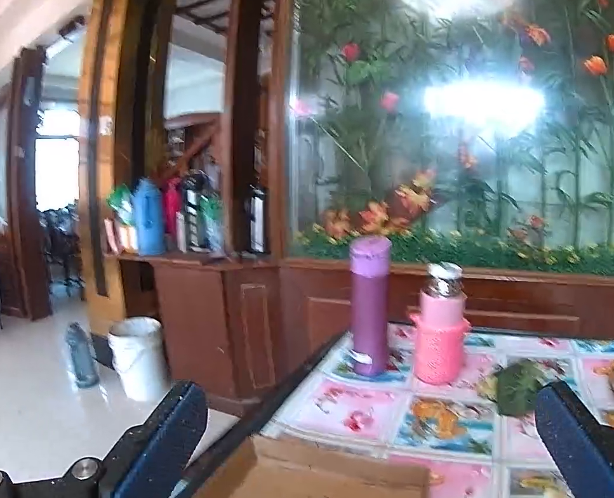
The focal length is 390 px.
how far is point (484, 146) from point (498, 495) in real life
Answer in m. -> Approximately 1.302 meters
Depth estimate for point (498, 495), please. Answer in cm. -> Approximately 31.6 centimeters
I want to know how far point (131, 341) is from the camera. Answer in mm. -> Approximately 1793 millimeters
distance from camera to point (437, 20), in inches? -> Approximately 51.2 inches
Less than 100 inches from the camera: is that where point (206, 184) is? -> Yes
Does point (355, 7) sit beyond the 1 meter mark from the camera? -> Yes
